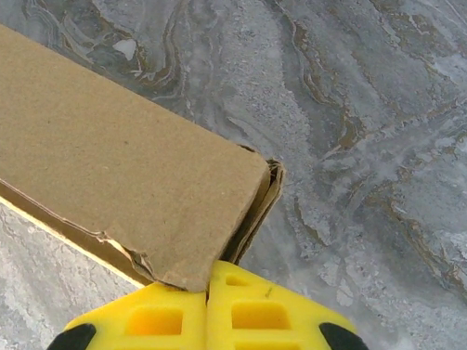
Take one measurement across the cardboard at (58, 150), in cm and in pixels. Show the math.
Physical size ≈ 4.5 cm
Endpoints: (26, 216), (97, 75)
Apparent size = sqrt((97 - 26)^2 + (216 - 75)^2) = 158 px
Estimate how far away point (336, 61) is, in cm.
31.1
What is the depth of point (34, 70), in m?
0.110
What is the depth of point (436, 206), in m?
0.267
